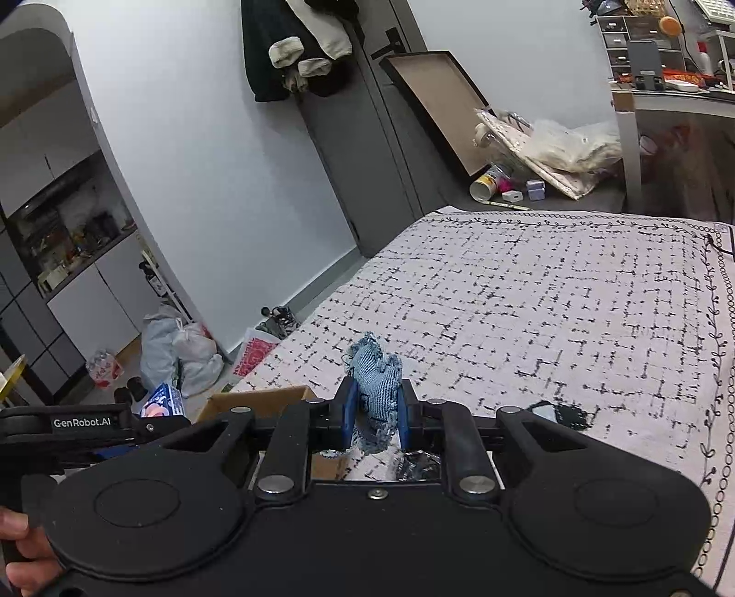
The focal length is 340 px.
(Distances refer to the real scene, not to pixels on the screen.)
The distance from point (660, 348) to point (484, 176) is 71cm.
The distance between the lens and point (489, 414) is 32cm.
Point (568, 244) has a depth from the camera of 49cm.
